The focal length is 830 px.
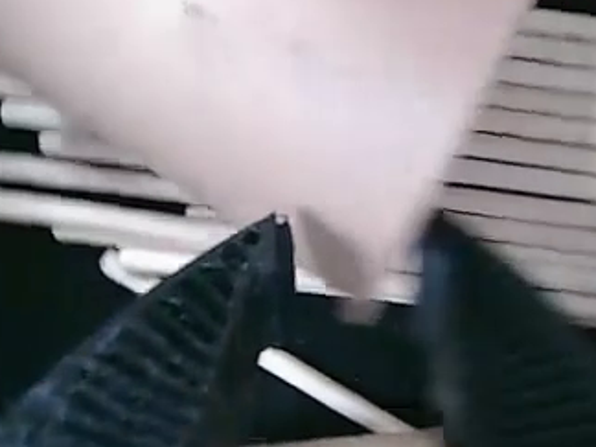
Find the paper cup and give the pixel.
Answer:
[225, 37]

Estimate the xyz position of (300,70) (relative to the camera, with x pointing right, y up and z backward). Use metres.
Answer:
(0.000, 0.024, -0.130)

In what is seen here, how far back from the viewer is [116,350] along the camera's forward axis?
103mm

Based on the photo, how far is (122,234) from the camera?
194 mm

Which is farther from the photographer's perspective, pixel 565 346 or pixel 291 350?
pixel 291 350

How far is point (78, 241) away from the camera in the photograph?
197mm

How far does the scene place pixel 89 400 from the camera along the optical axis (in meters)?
0.096

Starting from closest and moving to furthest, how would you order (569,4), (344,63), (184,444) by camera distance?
(184,444), (344,63), (569,4)

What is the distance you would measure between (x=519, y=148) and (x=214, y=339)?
0.330 ft

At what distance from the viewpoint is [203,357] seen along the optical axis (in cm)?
10.3

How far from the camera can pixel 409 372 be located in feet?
0.643

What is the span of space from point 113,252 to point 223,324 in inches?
3.68

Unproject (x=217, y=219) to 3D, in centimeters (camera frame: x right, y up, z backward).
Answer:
(-1.8, 0.1, -19.3)

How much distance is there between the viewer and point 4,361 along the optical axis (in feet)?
0.670

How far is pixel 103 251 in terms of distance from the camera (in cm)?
19.7

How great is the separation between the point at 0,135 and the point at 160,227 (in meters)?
0.042

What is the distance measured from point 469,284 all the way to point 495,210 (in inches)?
2.79

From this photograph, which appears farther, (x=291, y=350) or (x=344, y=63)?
(x=291, y=350)
